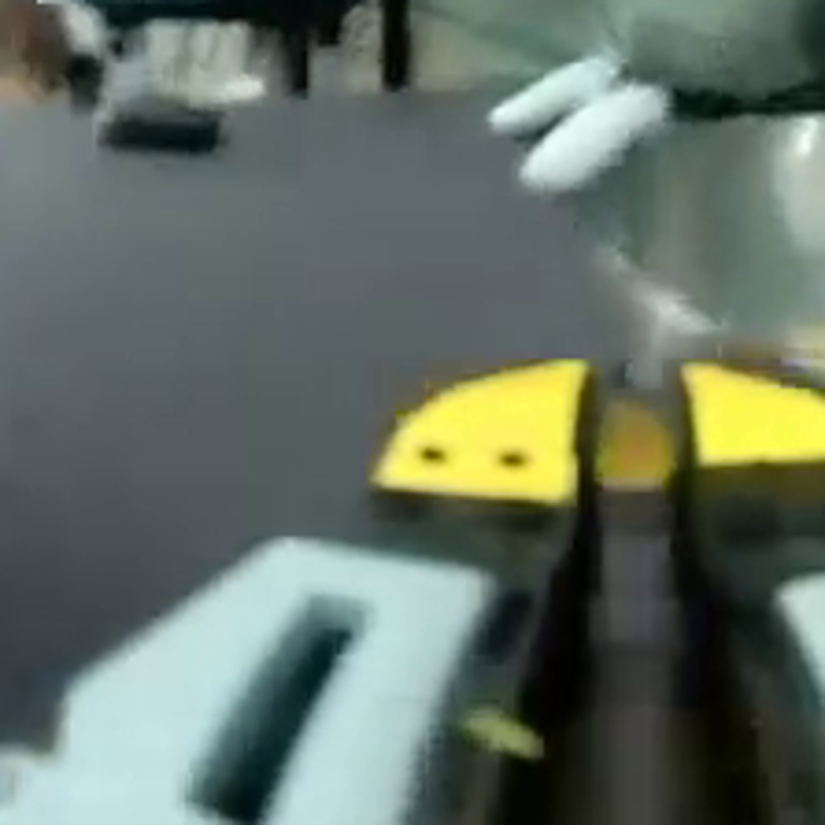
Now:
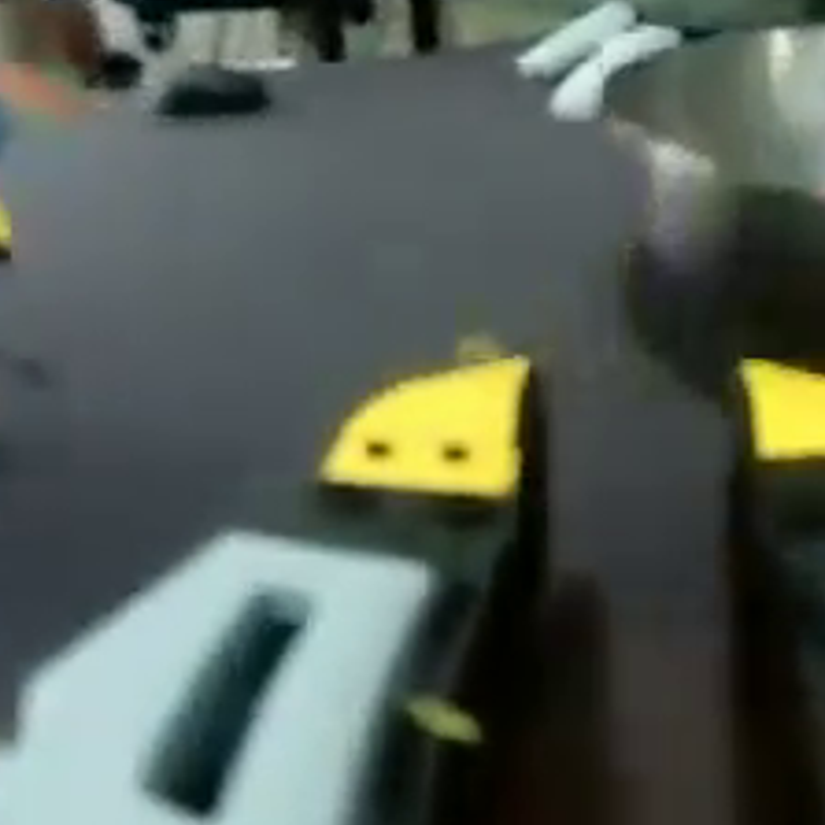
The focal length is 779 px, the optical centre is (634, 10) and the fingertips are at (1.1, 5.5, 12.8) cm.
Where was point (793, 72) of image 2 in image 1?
[806, 174]
